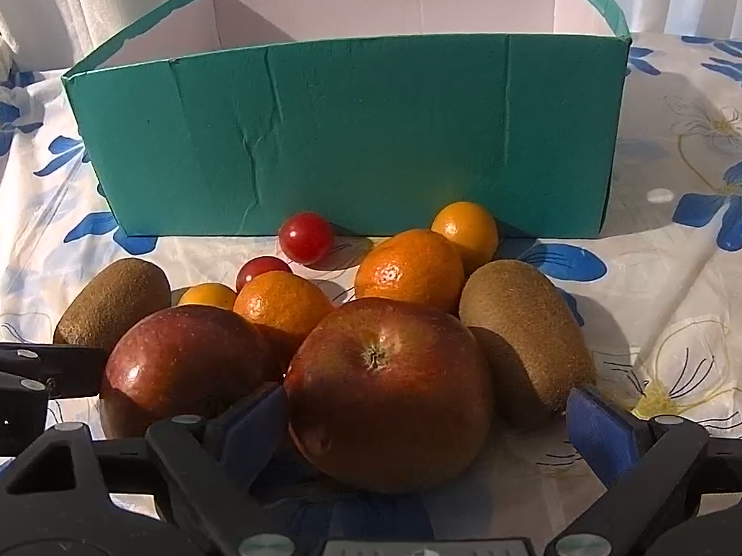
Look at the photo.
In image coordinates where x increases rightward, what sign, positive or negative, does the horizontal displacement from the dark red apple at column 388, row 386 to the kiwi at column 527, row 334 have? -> Positive
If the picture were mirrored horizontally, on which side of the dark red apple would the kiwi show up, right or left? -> Left
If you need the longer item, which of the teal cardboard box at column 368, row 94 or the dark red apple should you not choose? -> The dark red apple
